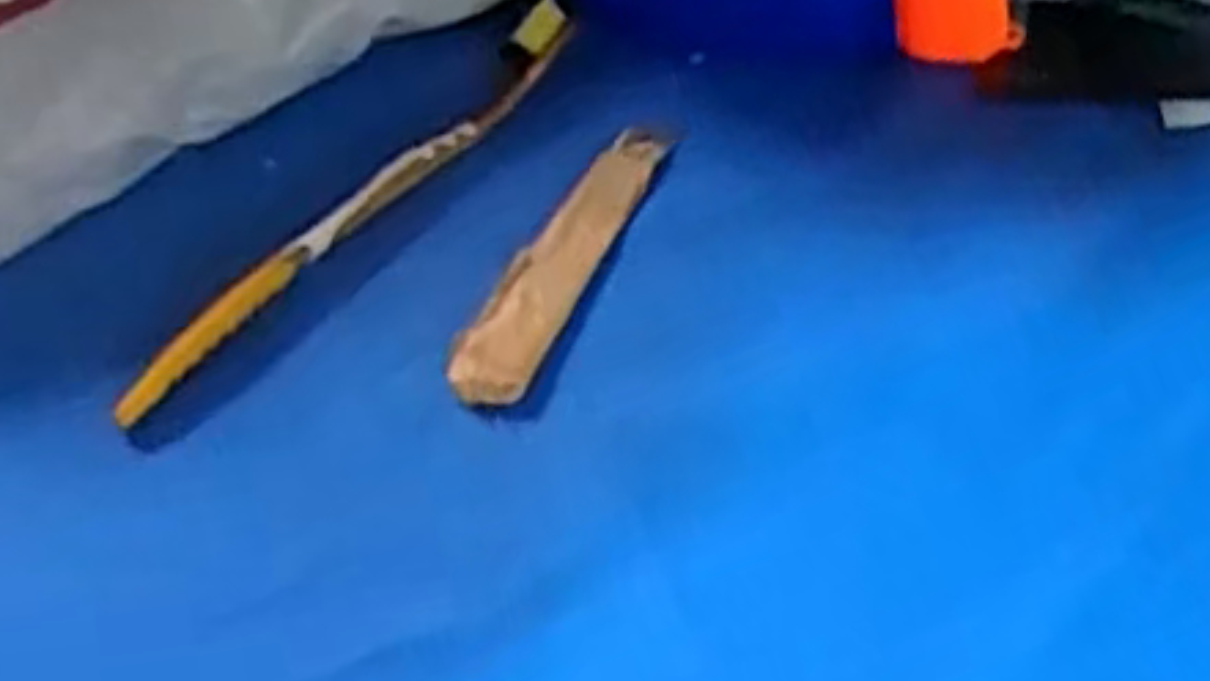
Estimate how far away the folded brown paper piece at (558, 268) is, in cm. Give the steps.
Endpoints: (638, 127), (469, 409)
Physical span ≈ 9.5 cm
Span in the image = √((638 - 469)² + (409 - 127)²) = 329 px
Focal length ≈ 1540 px
Distance = focal length · physical span / span in the image = 1540 · 9.5 / 329 = 44.5 cm
